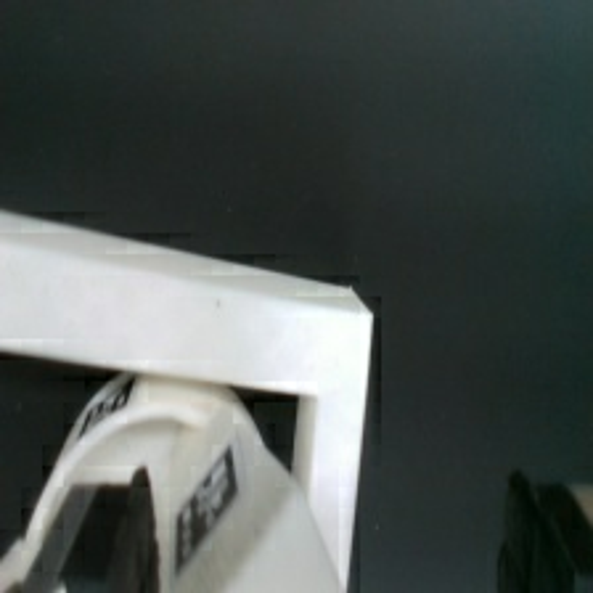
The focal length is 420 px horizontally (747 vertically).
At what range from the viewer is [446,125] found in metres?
0.192

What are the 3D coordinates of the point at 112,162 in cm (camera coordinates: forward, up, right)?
(16.4, 2.8, -7.4)

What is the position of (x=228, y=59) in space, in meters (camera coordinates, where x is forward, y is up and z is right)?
(0.169, 0.053, -0.029)

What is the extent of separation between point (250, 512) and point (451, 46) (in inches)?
5.86

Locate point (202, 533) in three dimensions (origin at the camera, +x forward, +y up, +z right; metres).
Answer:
(0.112, -0.036, -0.026)

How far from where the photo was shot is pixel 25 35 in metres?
0.153

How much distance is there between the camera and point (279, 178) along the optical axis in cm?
17.9

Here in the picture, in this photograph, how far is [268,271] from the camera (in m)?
0.181

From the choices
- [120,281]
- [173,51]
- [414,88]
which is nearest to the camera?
[120,281]

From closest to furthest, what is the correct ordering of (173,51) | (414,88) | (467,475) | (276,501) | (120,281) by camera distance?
1. (276,501)
2. (120,281)
3. (173,51)
4. (414,88)
5. (467,475)

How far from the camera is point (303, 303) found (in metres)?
0.160

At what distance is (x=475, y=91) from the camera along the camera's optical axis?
0.193m

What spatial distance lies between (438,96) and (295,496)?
0.135 meters

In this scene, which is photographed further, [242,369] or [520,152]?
[520,152]

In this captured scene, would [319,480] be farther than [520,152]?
No

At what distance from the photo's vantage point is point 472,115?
19.4 cm

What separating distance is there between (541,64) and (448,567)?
0.149 metres

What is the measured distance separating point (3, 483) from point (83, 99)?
0.094 m

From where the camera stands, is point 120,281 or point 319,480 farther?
point 319,480

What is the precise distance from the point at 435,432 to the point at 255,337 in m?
0.105

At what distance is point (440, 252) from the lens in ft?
0.652

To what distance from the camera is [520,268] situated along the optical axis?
209 mm

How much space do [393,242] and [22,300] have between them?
14.5 centimetres
